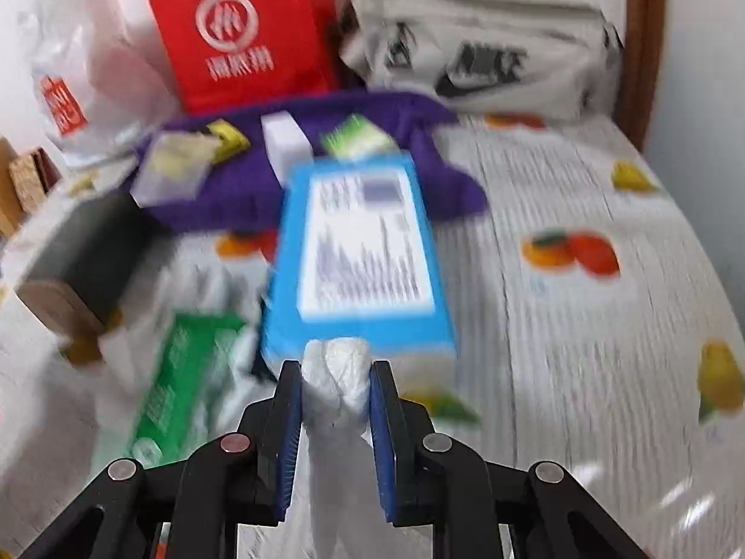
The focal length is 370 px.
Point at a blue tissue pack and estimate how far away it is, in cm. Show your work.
Pixel: (356, 266)
Edge pixels: (273, 273), (438, 273)
Apparent span = 438 − 273 = 165 px
True span ≈ 8.5 cm
Distance from the camera = focal length × true span / apparent span = 370 × 8.5 / 165 = 19.1 cm
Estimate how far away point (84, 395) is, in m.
0.221
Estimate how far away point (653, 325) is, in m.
0.188
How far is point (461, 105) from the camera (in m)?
0.400
